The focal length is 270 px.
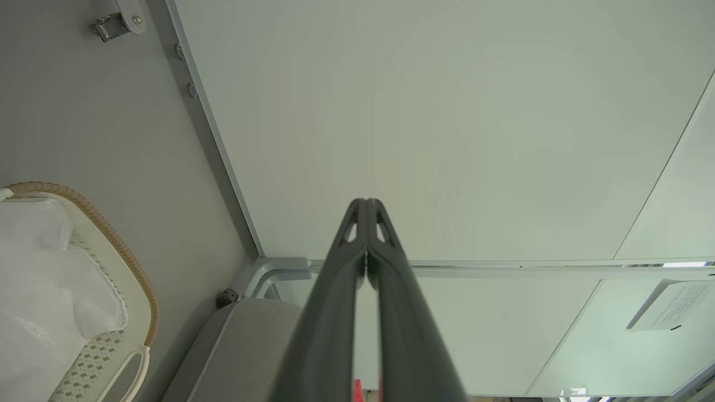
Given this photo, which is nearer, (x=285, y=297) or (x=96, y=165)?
(x=96, y=165)

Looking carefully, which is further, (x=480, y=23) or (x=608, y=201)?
(x=608, y=201)

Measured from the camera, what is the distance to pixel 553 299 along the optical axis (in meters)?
0.92

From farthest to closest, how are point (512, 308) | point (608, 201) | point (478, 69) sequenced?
point (512, 308) > point (608, 201) > point (478, 69)

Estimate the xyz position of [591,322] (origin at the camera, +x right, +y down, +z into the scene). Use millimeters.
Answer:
(865, 491, 974)

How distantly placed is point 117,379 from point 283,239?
1.825 feet

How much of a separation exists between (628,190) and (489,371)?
1.02m

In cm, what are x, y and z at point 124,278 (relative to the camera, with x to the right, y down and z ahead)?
(-35.1, 13.1, 39.1)

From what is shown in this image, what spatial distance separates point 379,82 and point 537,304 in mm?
936

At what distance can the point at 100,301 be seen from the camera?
15.46 inches

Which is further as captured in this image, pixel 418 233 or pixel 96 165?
pixel 418 233

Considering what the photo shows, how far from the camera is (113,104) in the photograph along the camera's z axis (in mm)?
495

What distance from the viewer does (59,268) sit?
13.86 inches

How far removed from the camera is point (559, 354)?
1.11 metres

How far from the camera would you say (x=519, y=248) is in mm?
826

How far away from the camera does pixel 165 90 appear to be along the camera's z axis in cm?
61.8

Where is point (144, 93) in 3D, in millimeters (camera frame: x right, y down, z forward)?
(-458, -208, 562)

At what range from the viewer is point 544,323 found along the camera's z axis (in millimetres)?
1001

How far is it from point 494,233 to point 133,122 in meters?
0.94

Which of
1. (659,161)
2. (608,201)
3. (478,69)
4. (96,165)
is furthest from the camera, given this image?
(608,201)

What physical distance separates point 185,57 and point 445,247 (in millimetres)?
860

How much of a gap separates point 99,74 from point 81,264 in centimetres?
34.1

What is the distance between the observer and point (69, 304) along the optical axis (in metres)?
0.38
